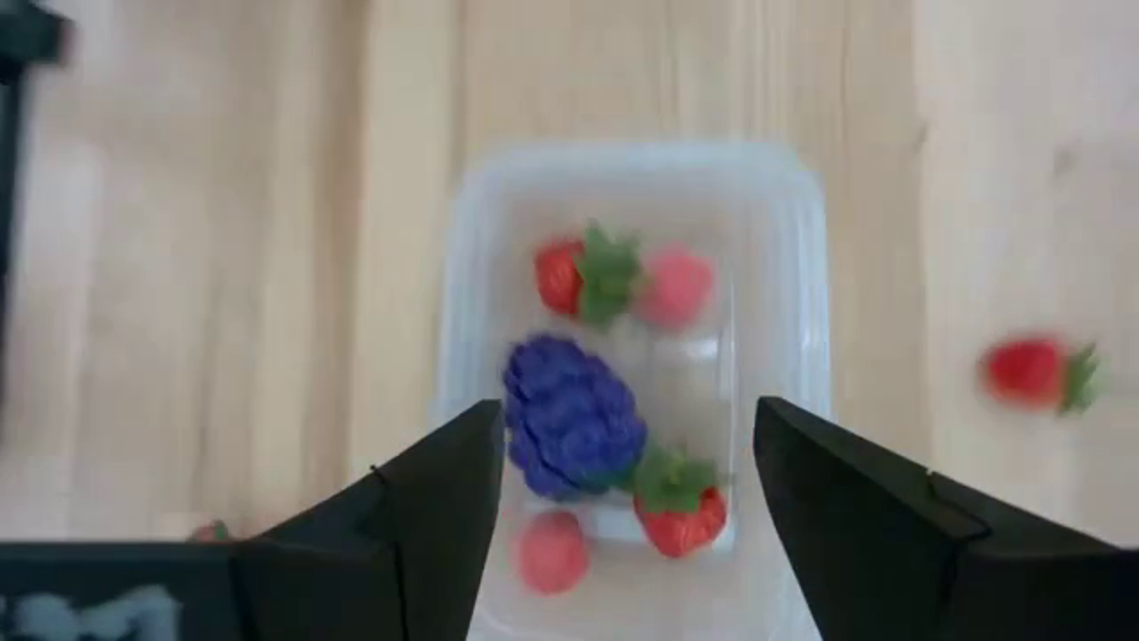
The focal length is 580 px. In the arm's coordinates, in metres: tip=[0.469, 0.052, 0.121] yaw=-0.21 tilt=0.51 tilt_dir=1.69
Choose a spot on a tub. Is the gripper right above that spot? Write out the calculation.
Tub: at (467, 267)
Where the gripper would land: (654, 407)
Gap right in the image: about -0.078 m
Gap up in the image: about 0.058 m
Image right, in the arm's axes = (cos(yaw), sin(yaw)) = (cos(-0.21), sin(-0.21)) = (0.978, -0.208)
Image up, in the arm's axes = (-sin(yaw), cos(yaw)) = (0.208, 0.978)
Move = gap right * image right + gap up * image up = -0.078 * (0.978, -0.208) + 0.058 * (0.208, 0.978) = (-0.064, 0.073) m
Goal = tip + move = (0.469, 0.052) + (-0.064, 0.073) = (0.405, 0.125) m
Distance to move = sqrt((-0.064)^2 + 0.073^2) = 0.097 m
Lined up (within 0.02 m)? 0.097 >= 0.02, so no
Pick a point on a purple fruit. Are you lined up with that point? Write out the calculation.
Purple fruit: at (573, 413)
Where the gripper would land: (654, 407)
Gap right in the image: about -0.024 m
Gap up in the image: about -0.002 m
Image right, in the arm's axes = (cos(yaw), sin(yaw)) = (cos(-0.21), sin(-0.21)) = (0.978, -0.208)
Image up, in the arm's axes = (-sin(yaw), cos(yaw)) = (0.208, 0.978)
Move = gap right * image right + gap up * image up = -0.024 * (0.978, -0.208) + (-0.002) * (0.208, 0.978) = (-0.024, 0.003) m
Goal = tip + move = (0.469, 0.052) + (-0.024, 0.003) = (0.445, 0.055) m
Distance to move = sqrt((-0.024)^2 + 0.003^2) = 0.024 m
Lined up (within 0.02 m)? 0.024 >= 0.02, so no
